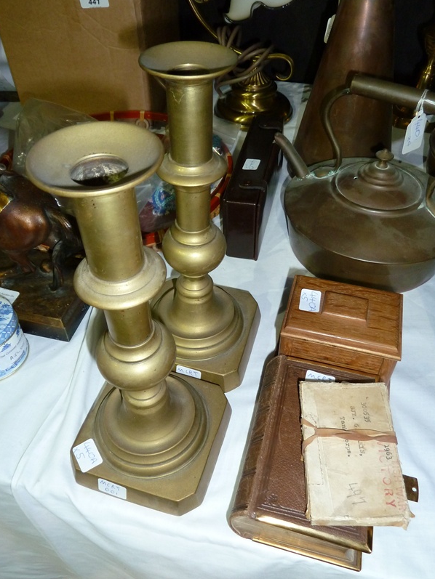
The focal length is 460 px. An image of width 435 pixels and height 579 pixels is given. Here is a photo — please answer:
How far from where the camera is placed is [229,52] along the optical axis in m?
0.52

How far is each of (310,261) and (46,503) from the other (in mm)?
525

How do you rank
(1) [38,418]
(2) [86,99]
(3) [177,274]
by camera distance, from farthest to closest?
(2) [86,99] > (3) [177,274] > (1) [38,418]

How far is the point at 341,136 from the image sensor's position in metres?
0.89

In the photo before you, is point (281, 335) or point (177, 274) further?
point (177, 274)

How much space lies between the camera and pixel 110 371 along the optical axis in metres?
0.48

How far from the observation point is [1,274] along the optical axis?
0.78 metres

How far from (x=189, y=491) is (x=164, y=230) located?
0.48 m

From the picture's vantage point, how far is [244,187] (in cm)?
84

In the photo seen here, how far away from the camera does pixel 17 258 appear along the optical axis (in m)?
0.75

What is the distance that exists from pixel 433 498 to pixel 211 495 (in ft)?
0.93

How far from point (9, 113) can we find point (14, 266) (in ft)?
2.34

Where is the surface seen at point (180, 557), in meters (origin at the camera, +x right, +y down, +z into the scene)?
(-0.05, 0.34, 0.60)

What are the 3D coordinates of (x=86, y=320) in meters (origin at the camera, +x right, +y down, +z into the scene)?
(-0.23, 0.05, 0.80)

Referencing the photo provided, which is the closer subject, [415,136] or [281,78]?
[415,136]

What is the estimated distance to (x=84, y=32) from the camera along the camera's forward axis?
1.03 m

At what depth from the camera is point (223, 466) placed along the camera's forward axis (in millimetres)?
629

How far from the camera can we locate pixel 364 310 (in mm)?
640

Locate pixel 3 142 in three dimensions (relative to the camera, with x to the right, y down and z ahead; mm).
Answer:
(-553, -381, 1187)

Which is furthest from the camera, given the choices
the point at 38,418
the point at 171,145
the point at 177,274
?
the point at 177,274

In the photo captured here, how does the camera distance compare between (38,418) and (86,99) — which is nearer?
(38,418)

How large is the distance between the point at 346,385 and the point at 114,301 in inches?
13.6

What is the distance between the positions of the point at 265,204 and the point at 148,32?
0.52 m
